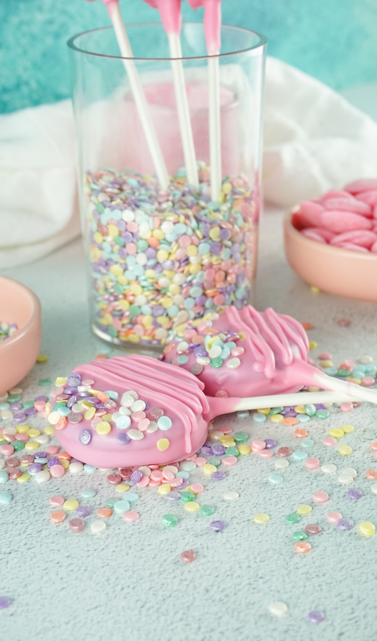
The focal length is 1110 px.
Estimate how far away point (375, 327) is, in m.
0.47
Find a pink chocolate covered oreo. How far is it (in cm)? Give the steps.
Location: (242, 352)
Edge pixels: (164, 350), (306, 356)
Apparent span = √((306 - 164)² + (356 - 350)²) = 142 px
True span ≈ 5.1 cm
Distance from the camera = focal length × true span / apparent span = 1110 × 5.1 / 142 = 39.9 cm
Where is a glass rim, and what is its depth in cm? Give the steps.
Location: (184, 57)
Edge pixels: (68, 44), (266, 42)
Apparent span = √((266 - 68)² + (44 - 42)²) = 198 px
True span ≈ 7.5 cm
Distance from the camera = focal length × true span / apparent span = 1110 × 7.5 / 198 = 42.0 cm
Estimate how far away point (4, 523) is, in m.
0.35
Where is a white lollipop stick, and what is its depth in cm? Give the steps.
Location: (294, 400)
Edge pixels: (216, 400), (376, 395)
Apparent span = √((376 - 216)² + (400 - 395)²) = 160 px
True span ≈ 5.7 cm
Distance from the camera = focal length × true span / apparent span = 1110 × 5.7 / 160 = 39.5 cm
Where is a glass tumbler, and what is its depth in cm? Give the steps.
Location: (175, 217)
Edge pixels: (160, 25), (160, 348)
Apparent span = 348 - 25 = 323 px
True span ≈ 12.5 cm
Distance from the camera = focal length × true span / apparent span = 1110 × 12.5 / 323 = 43.0 cm
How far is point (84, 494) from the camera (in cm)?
36.4
